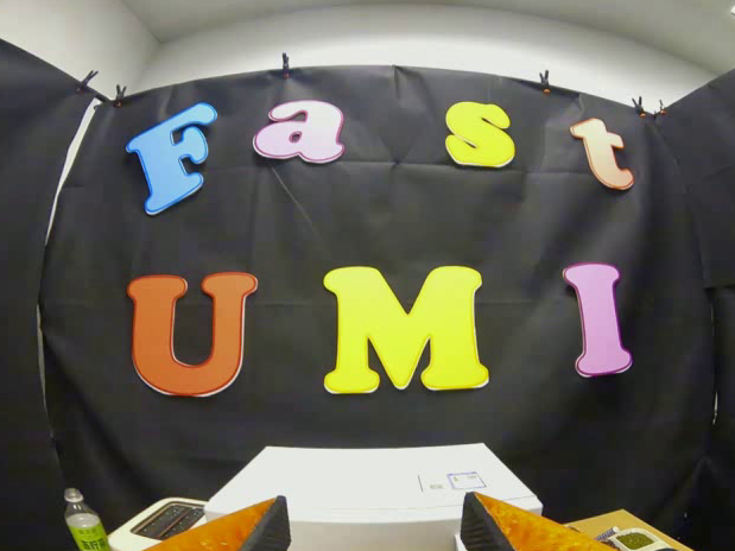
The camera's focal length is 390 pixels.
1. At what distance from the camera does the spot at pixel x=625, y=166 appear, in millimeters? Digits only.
880
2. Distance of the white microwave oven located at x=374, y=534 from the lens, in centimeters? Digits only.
30.6
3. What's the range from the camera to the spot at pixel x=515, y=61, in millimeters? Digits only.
975
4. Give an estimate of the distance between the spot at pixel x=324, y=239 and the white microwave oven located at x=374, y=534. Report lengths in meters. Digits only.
0.637
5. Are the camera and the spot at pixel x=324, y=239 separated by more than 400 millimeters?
Yes
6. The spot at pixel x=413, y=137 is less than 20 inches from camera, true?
No
